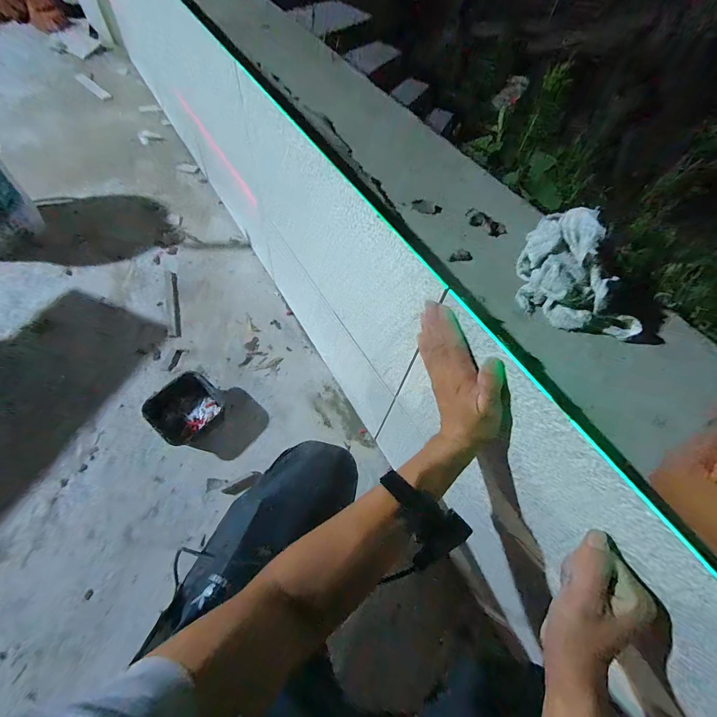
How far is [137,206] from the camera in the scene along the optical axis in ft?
4.491

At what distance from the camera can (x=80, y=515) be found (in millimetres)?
723

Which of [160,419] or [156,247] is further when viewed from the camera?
[156,247]

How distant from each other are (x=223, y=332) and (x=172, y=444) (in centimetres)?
33.6

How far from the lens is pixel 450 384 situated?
0.372 m

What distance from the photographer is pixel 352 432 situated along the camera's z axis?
83.3cm

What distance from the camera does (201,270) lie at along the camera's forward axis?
108.6 cm

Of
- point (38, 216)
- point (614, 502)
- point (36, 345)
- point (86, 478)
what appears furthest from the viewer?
point (38, 216)

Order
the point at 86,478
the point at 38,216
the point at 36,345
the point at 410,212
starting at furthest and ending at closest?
the point at 38,216
the point at 36,345
the point at 86,478
the point at 410,212

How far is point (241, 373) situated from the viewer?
0.870 metres

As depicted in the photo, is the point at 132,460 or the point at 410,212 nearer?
the point at 410,212

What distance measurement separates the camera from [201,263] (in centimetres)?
110.4

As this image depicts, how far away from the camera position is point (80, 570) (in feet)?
2.265

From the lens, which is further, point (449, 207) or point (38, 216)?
point (38, 216)

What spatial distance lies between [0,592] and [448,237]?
107.2cm

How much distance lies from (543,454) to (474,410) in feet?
0.264

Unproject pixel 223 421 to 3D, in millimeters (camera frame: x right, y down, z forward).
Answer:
(-338, 158, 812)

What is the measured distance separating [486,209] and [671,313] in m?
0.261

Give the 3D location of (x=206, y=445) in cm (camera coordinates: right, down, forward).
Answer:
(-37.1, 21.1, 79.1)

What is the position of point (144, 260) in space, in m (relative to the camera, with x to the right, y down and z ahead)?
(-0.704, -0.324, 1.069)

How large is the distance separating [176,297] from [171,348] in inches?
7.88

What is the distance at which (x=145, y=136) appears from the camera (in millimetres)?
1494

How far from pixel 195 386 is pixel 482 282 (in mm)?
712
